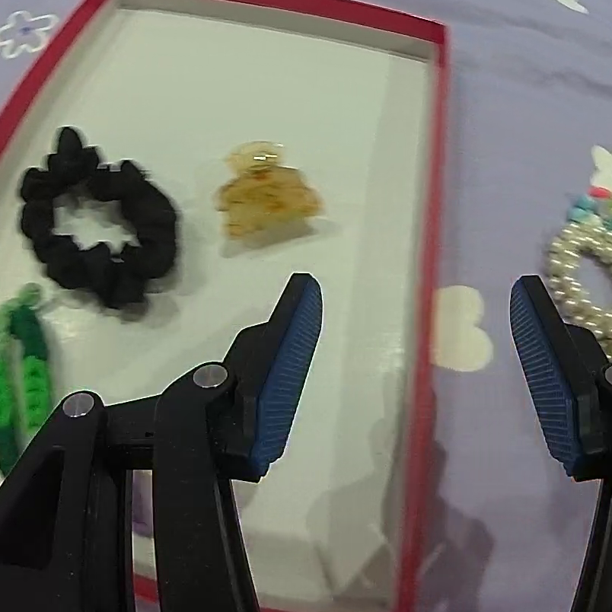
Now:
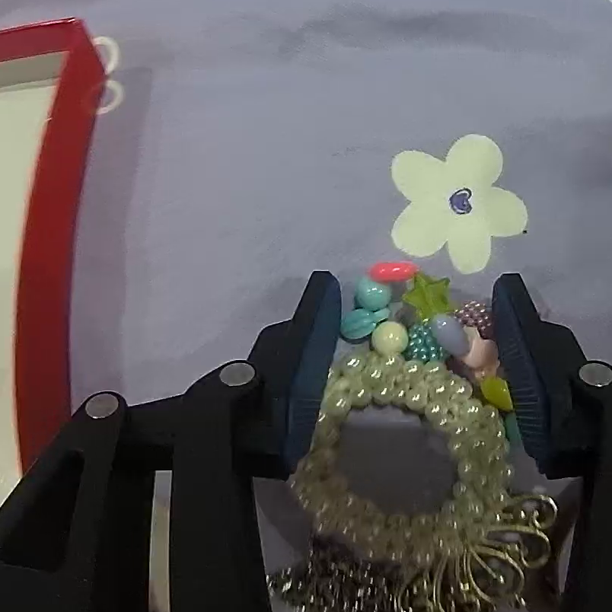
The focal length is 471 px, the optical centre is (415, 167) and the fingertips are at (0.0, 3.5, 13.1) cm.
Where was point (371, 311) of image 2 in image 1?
[584, 210]
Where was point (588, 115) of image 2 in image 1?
out of view
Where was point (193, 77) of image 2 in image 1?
[491, 80]
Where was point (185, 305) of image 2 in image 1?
[499, 191]
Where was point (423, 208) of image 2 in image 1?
[605, 174]
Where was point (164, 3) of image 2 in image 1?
[467, 34]
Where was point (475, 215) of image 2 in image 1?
out of view
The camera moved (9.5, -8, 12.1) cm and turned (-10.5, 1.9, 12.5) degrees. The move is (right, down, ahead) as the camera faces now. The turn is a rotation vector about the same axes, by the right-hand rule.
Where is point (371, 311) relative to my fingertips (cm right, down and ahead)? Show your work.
Match in image 1: (584, 210)
Lens distortion: small
Without the rotation = (584, 210) rotated by (10.5, -1.9, -12.5) degrees = (564, 88)
Shift in y = 88 - 311 = -223 px
Pixels from centre = 88 - 167 = -79 px
Depth = (focal length · move down - pixels from centre · move ahead) / shift = (471 · (-8) - (-79) · 12.1) / (-223) = (-3768 - (-955.9)) / (-223) = -2812.1 / (-223) = 12.6 cm
Right of the camera = (x - centre x) · depth / focal length = (371 - 415) · 12.6 / 471 = -1.2 cm
Down from the camera = (y - centre y) · depth / focal length = (311 - 167) · 12.6 / 471 = 3.9 cm
Offset = (right, down, depth) - fingertips = (-1.2, 3.9, 12.6) - (0.0, 3.5, 13.1) = (-1.2, 0.4, -0.5) cm
Between the fingers? yes
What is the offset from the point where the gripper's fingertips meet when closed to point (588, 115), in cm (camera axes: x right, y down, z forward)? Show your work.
Match in image 1: out of view, so can't triangulate
Depth ≈ 16.3 cm
Right of the camera ≈ 6.3 cm
Down from the camera ≈ -1.9 cm
Offset = (right, down, depth) - fingertips = (6.3, -1.9, 16.3) - (0.0, 3.5, 13.1) = (6.3, -5.4, 3.2) cm
Between the fingers? no
